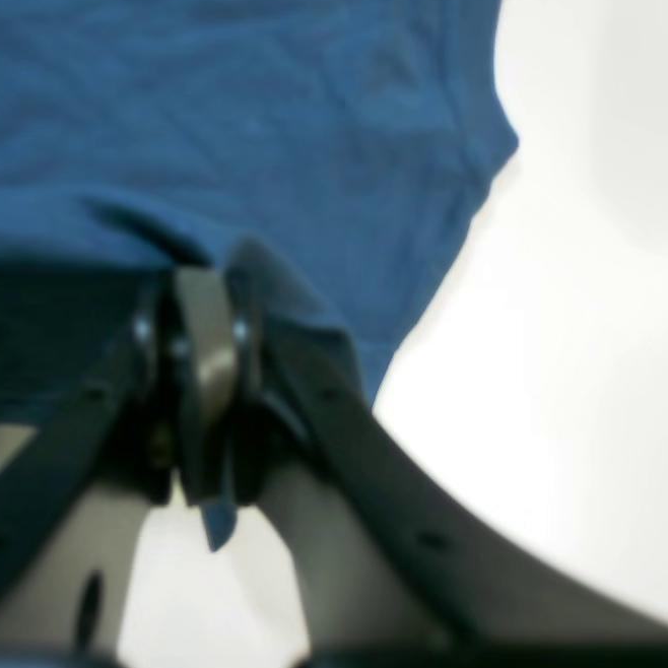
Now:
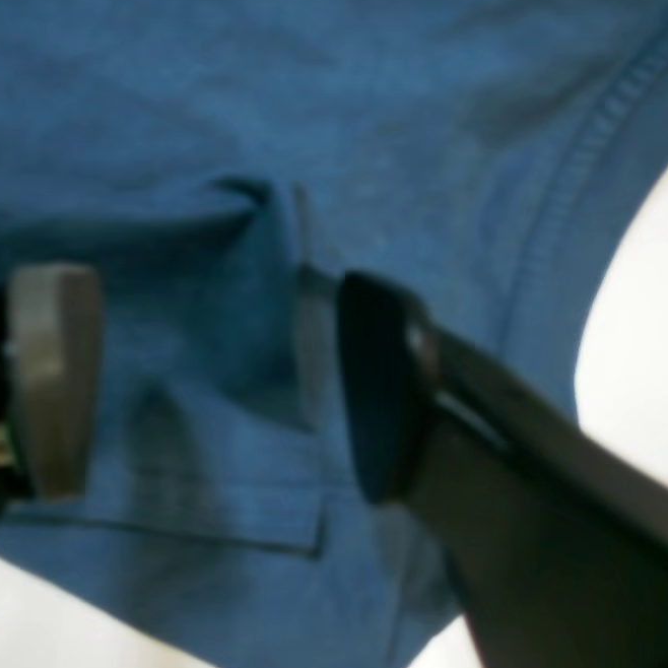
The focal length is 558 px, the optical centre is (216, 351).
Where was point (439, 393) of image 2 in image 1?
on the gripper
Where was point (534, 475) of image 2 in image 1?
on the gripper
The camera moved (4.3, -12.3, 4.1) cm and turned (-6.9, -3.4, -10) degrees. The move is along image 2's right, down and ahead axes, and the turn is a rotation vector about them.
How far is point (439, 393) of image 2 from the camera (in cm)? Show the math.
Match in image 1: it moves with the camera, so can't triangulate
Depth by eye ≈ 8.1 cm
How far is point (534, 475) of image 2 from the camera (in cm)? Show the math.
Match in image 1: it moves with the camera, so can't triangulate
Depth by eye ≈ 6.6 cm
